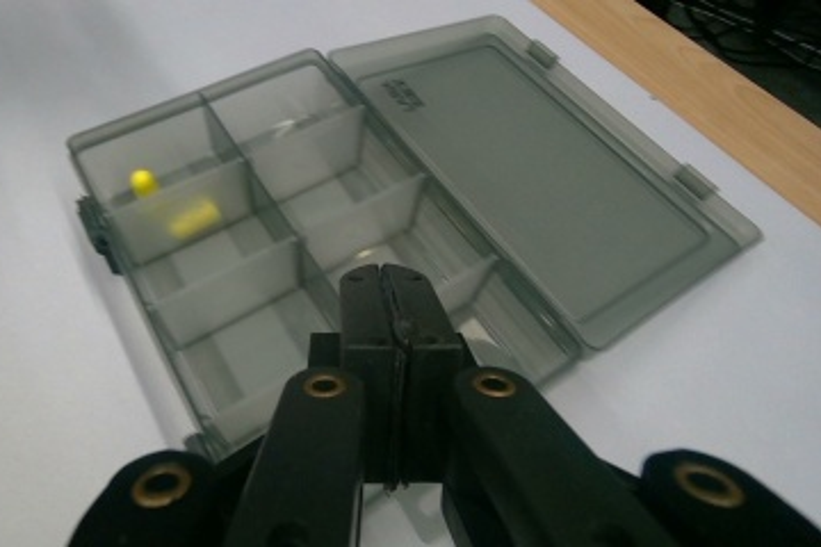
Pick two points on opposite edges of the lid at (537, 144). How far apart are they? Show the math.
True size ≈ 20.1 cm
Opposite edges: (431, 31), (676, 292)
Apparent size = sqrt((676 - 431)^2 + (292 - 31)^2) = 358 px
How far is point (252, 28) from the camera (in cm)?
32.8
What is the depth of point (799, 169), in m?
0.302
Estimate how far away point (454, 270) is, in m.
0.239
